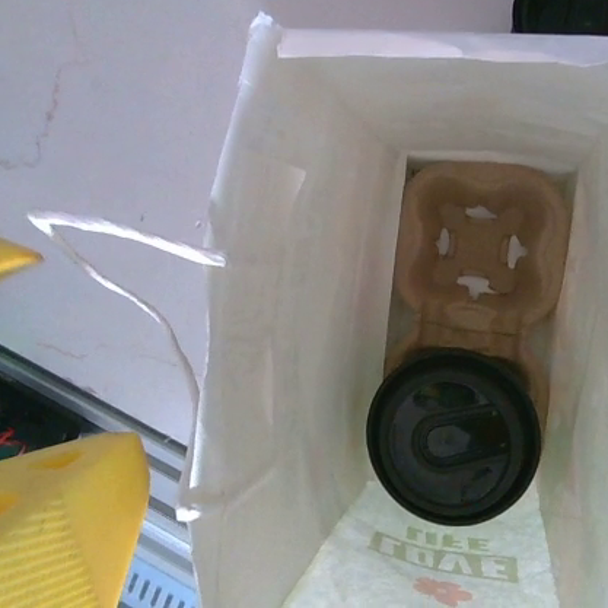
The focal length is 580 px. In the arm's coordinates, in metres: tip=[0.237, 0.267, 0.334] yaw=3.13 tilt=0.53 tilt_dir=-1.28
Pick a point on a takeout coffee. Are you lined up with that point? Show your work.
Takeout coffee: pixel (454, 435)
Going straight down, the gripper lands at: (458, 328)
Error right in the image ≈ 0.001 m
Error up in the image ≈ -0.046 m
Image right, in the arm's axes = (cos(yaw), sin(yaw)) = (cos(3.13), sin(3.13)) = (-1.000, 0.012)
Image up, in the arm's axes = (-sin(yaw), cos(yaw)) = (-0.012, -1.000)
Move = error right · image right + error up · image up = 0.001 · (-1.000, 0.012) + (-0.046) · (-0.012, -1.000) = (0.000, 0.046) m
Goal = tip + move = (0.237, 0.267) + (0.000, 0.046) = (0.237, 0.313) m
Length of the move = √(0.000² + 0.046²) = 0.046 m
Lined up (within 0.02 m)? 0.046 ≥ 0.02, so no
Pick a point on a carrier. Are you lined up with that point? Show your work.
Carrier: pixel (483, 244)
Going straight down, the gripper lands at: (458, 328)
Error right in the image ≈ 0.015 m
Error up in the image ≈ 0.056 m
Image right, in the arm's axes = (cos(yaw), sin(yaw)) = (cos(3.13), sin(3.13)) = (-1.000, 0.012)
Image up, in the arm's axes = (-sin(yaw), cos(yaw)) = (-0.012, -1.000)
Move = error right · image right + error up · image up = 0.015 · (-1.000, 0.012) + 0.056 · (-0.012, -1.000) = (-0.016, -0.056) m
Goal = tip + move = (0.237, 0.267) + (-0.016, -0.056) = (0.221, 0.211) m
Length of the move = √((-0.016)² + (-0.056)²) = 0.058 m
Lined up (within 0.02 m)? 0.058 ≥ 0.02, so no
